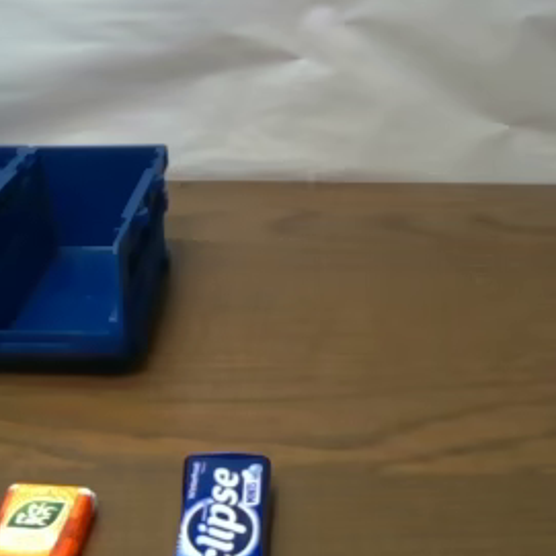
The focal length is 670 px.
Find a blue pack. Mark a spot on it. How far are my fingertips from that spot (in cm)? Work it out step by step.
Where the fingertips would meet: at (277, 475), depth: about 9.9 cm
Blue pack: at (214, 540), depth: about 25.8 cm
Ahead = object depth - fingertip depth = 25.8 - 9.9 = 15.9 cm
Right of the fingertips: about -2.4 cm
Down from the fingertips: about 7.4 cm
Total distance = sqrt(ahead^2 + right^2 + down^2) = sqrt(15.9^2 + (-2.4)^2 + 7.4^2) = 17.7 cm
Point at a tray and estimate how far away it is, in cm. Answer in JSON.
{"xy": [52, 284], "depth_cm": 45.1}
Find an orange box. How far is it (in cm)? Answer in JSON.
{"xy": [23, 554], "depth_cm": 25.9}
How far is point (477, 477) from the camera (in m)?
0.314
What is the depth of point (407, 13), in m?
0.511
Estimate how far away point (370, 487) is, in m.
0.309
